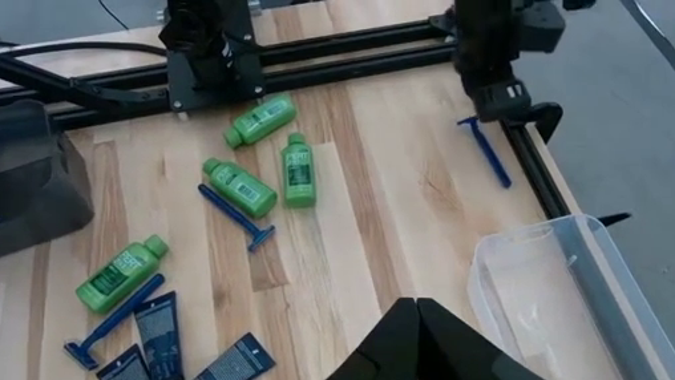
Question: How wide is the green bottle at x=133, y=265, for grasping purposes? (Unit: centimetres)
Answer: Around 3.9 cm across.

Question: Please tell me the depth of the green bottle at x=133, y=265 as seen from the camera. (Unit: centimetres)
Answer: I'd estimate 46.4 cm.

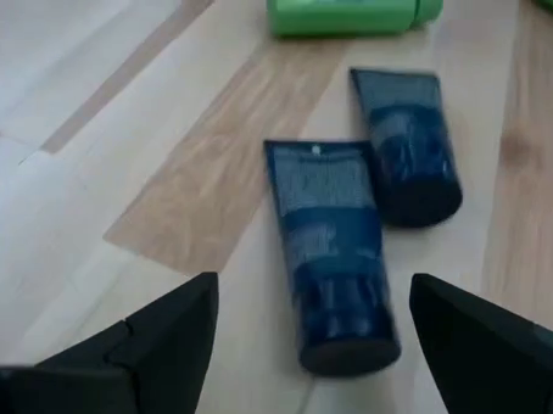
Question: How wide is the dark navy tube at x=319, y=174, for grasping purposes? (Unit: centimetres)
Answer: Around 3.1 cm across.

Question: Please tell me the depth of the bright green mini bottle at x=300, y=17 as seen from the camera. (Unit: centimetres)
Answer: I'd estimate 21.2 cm.

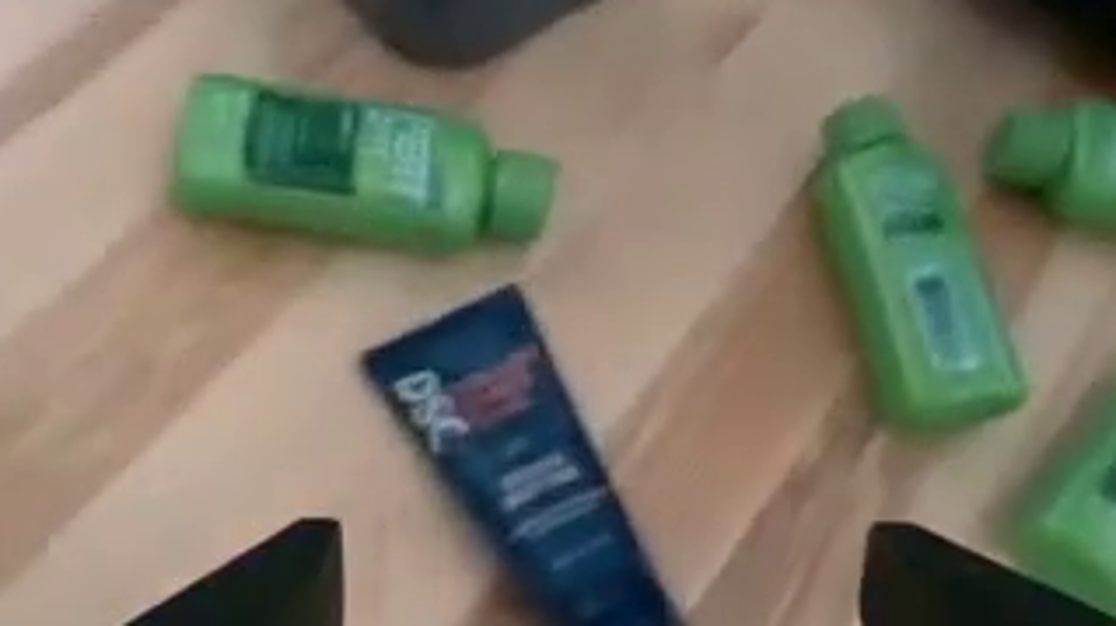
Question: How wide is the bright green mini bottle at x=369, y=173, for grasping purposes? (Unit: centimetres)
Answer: Around 3.6 cm across.

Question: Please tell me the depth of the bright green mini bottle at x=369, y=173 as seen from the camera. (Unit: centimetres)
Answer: I'd estimate 29.7 cm.

